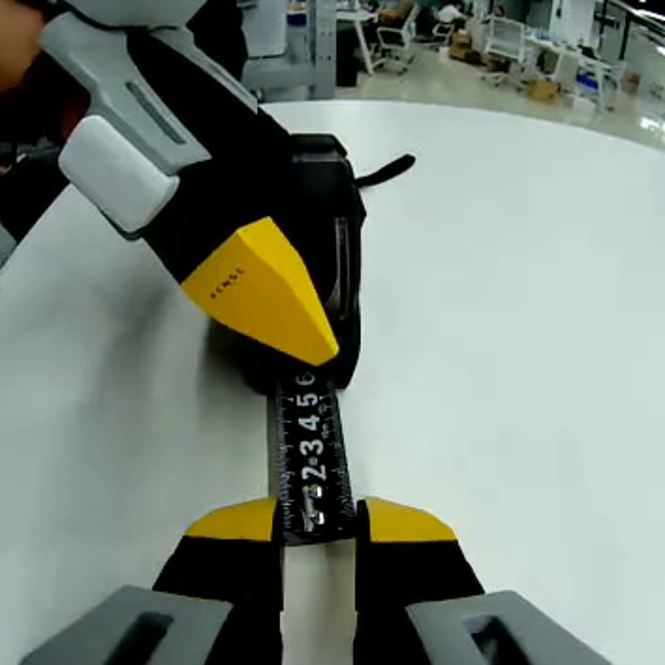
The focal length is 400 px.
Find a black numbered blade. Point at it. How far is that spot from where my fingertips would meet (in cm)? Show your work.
Where the fingertips would meet: at (336, 486), depth: about 12.5 cm
Black numbered blade: at (310, 453), depth: about 12.3 cm
Ahead = object depth - fingertip depth = 12.3 - 12.5 = -0.2 cm
Right of the fingertips: about -0.8 cm
Down from the fingertips: about -1.4 cm
Distance = sqrt(ahead^2 + right^2 + down^2) = sqrt((-0.2)^2 + (-0.8)^2 + (-1.4)^2) = 1.6 cm
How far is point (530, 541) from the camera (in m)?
0.115
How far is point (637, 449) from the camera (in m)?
0.136
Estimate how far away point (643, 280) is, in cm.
22.3
